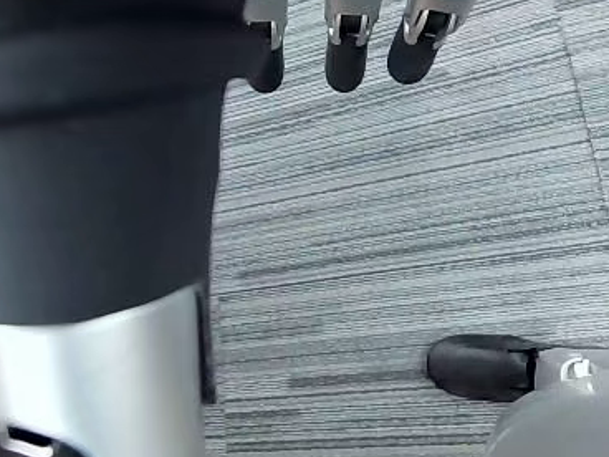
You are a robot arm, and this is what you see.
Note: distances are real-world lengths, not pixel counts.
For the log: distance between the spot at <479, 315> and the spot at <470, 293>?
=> 1.0 inches
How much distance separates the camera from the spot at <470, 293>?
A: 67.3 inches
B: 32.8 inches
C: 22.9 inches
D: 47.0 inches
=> C: 22.9 inches
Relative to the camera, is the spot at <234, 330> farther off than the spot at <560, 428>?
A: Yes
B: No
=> A: Yes
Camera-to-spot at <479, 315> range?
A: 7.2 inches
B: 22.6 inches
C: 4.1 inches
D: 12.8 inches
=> B: 22.6 inches
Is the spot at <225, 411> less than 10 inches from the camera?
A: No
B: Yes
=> A: No
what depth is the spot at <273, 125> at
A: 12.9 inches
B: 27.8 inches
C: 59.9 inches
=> B: 27.8 inches
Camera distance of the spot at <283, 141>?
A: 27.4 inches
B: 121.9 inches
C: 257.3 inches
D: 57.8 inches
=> A: 27.4 inches
